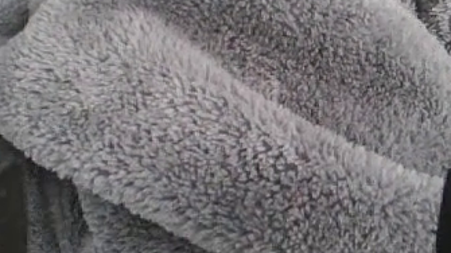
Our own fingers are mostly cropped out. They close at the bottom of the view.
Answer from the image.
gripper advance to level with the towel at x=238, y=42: 0.077 metres
